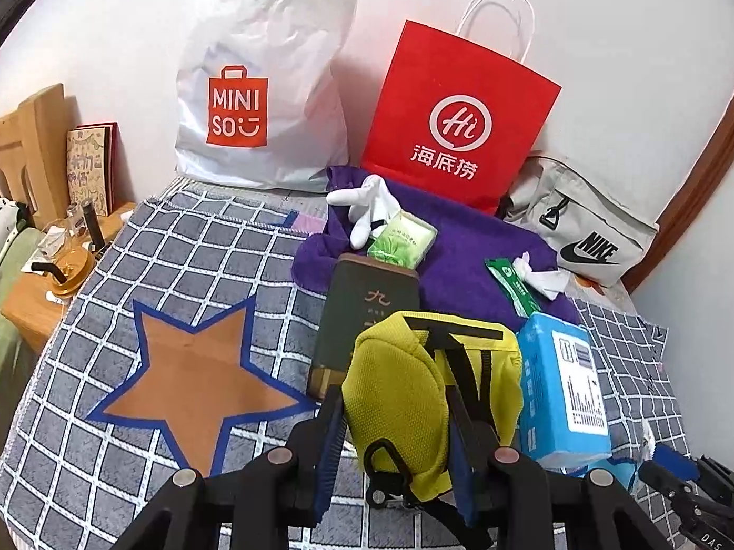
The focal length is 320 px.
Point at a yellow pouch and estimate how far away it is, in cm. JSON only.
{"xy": [429, 384], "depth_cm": 10.4}
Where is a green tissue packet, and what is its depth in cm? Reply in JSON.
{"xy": [402, 240], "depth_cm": 36.0}
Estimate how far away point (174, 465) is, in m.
0.18
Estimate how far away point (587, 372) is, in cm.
29.8
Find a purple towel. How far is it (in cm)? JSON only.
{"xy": [465, 258], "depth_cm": 44.3}
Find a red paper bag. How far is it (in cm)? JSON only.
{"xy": [460, 116], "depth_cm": 37.1}
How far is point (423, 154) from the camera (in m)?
0.42
